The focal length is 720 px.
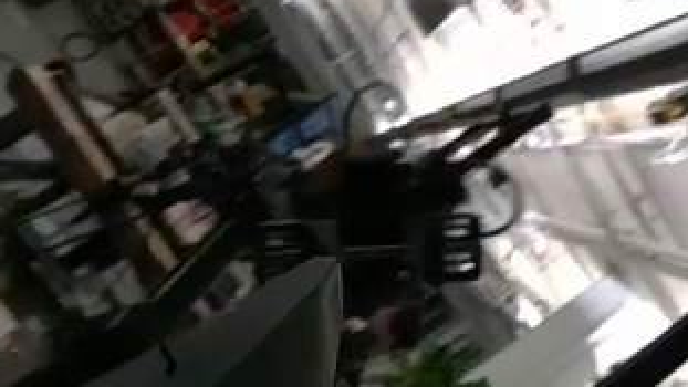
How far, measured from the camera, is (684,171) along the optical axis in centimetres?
396.3

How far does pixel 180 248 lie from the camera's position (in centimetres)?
199.8

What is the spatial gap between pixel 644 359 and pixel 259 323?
80.5cm

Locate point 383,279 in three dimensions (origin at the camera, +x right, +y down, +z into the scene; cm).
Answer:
(3.5, 7.1, 59.6)

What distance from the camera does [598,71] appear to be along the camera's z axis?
2.71 m

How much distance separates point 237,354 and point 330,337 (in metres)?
0.03

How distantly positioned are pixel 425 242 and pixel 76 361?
0.40 metres

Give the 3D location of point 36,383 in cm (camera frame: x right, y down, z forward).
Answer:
(-29.6, 18.7, 77.9)

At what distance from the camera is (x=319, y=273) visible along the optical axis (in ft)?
0.33

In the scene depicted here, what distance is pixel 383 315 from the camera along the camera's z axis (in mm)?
595

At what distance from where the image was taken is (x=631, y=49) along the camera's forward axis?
2407mm

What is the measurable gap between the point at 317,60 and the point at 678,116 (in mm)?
3105

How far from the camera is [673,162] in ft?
13.21

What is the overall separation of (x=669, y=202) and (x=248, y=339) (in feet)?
15.51

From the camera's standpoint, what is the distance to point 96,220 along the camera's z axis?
1816mm

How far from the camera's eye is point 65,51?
19.830ft

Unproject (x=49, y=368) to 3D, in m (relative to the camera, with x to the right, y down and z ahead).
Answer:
(-0.286, 0.173, 0.784)
